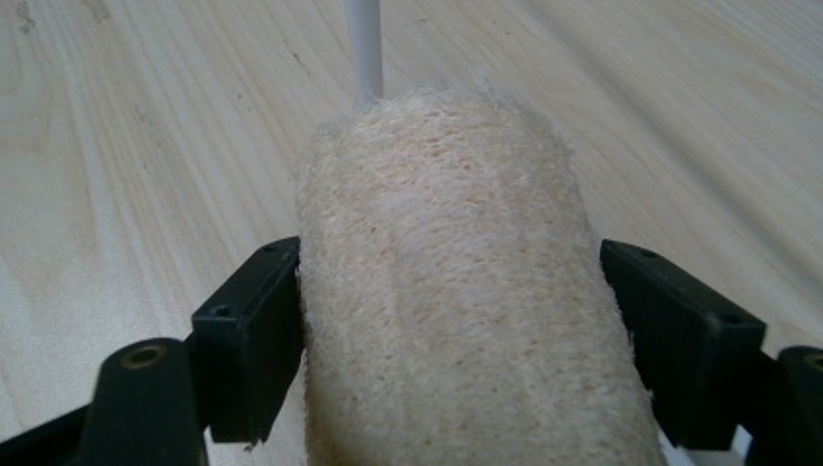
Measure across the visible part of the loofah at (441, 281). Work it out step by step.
True size ~ 5.4 cm
Edge pixels: (303, 287), (599, 275)
Size in pixels = sqrt((599 - 303)**2 + (287 - 275)**2) = 296 px
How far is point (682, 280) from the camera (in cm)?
7.5
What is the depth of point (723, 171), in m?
0.152
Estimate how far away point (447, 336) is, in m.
0.063
